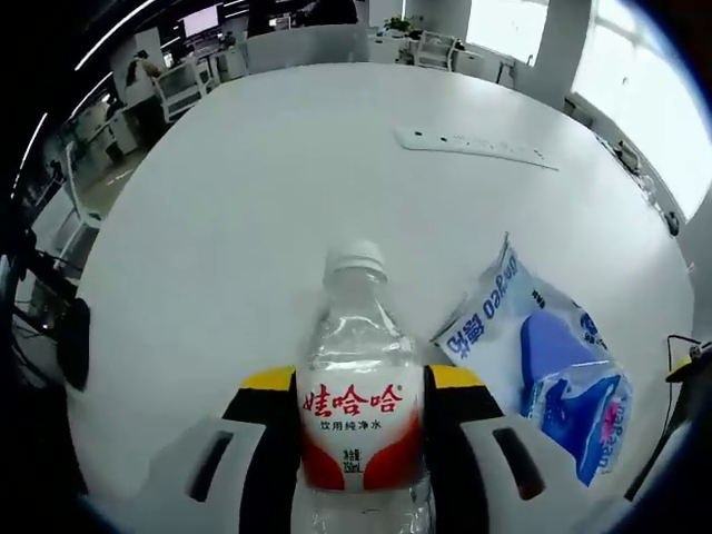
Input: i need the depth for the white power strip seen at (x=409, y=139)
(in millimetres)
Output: 254
